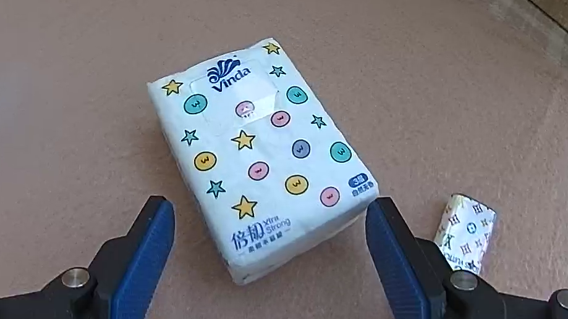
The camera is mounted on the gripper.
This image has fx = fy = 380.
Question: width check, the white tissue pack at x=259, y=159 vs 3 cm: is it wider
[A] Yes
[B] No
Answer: A

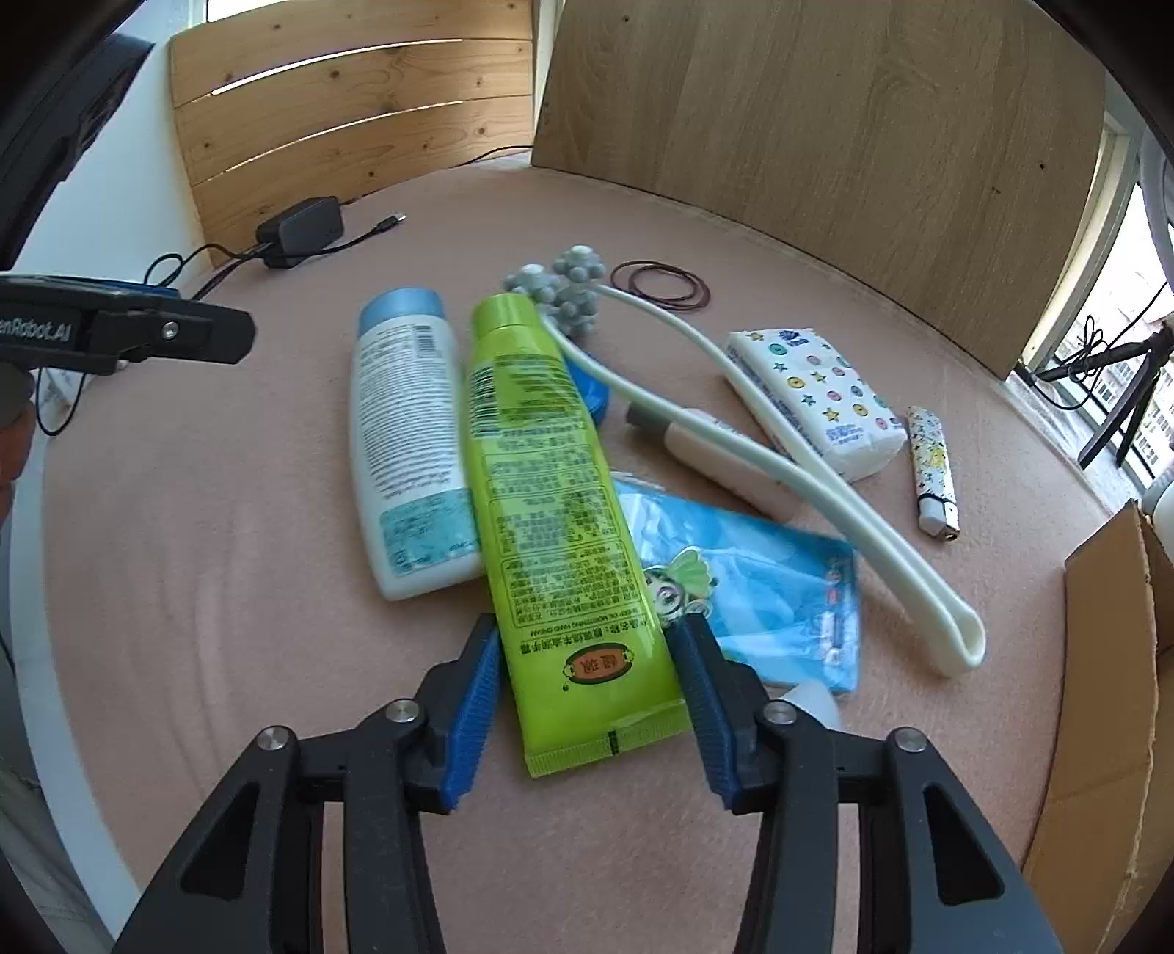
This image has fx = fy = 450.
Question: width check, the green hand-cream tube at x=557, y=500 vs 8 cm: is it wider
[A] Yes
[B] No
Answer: B

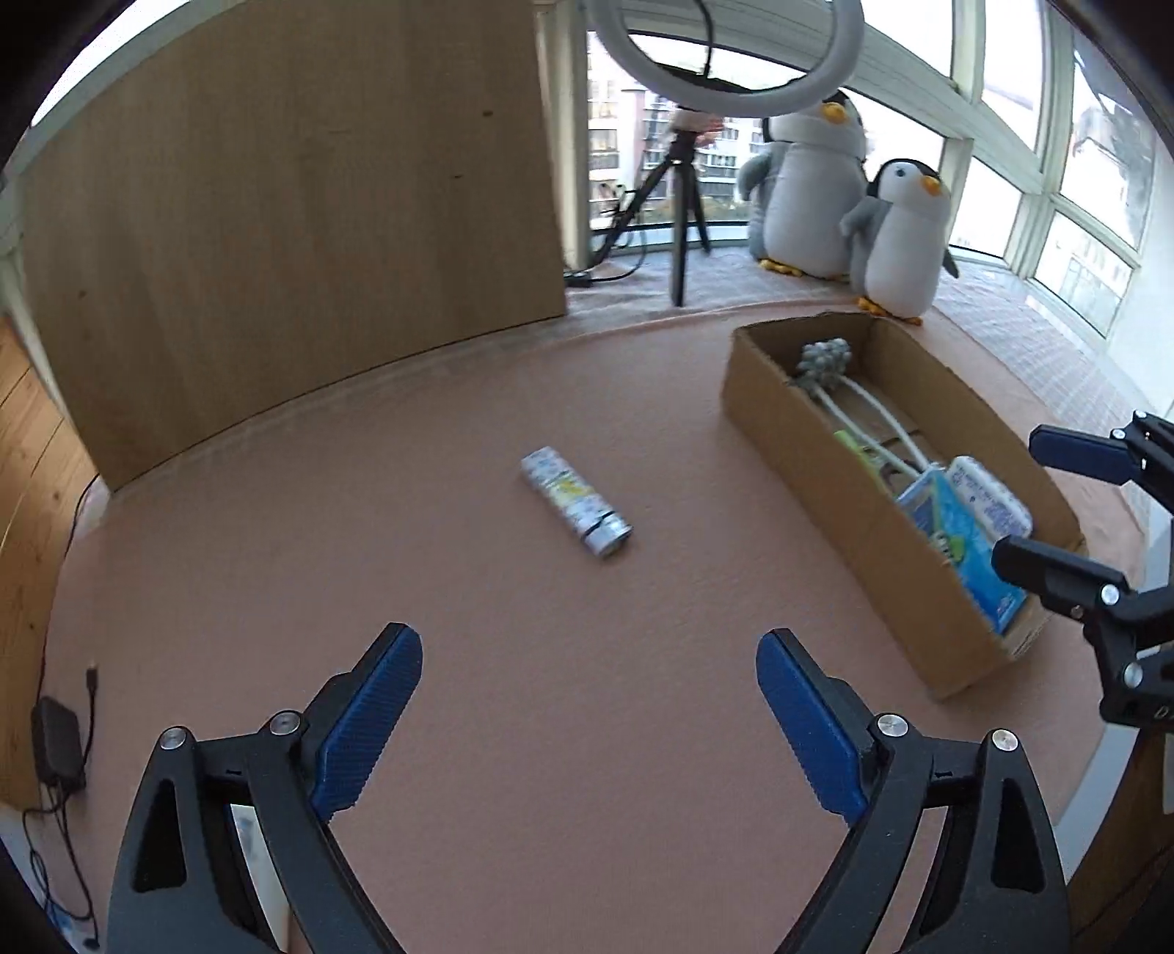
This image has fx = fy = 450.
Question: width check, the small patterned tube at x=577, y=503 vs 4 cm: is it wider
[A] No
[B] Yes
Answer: A

